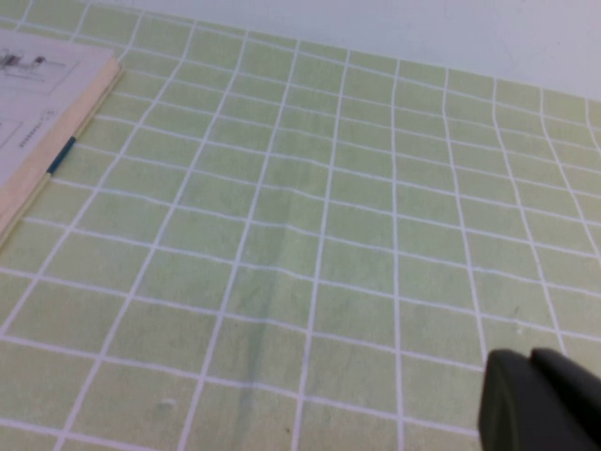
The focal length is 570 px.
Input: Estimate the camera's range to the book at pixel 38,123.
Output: 35.9 cm
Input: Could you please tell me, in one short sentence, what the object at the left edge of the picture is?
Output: It looks like a thick book or block of paper with a pale printed top.
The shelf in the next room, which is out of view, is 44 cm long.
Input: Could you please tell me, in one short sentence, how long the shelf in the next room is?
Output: The shelf in the next room is 44 cm long.
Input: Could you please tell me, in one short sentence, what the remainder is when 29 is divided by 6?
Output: The remainder is 5.
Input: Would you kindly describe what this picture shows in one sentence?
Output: The picture shows a greenish surface marked with a grid of pale lines, with a pale, thick, book-like object at the upper left and a dark gripper part at the lower right.
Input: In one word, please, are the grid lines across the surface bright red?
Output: No
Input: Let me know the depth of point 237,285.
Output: 31.0 cm
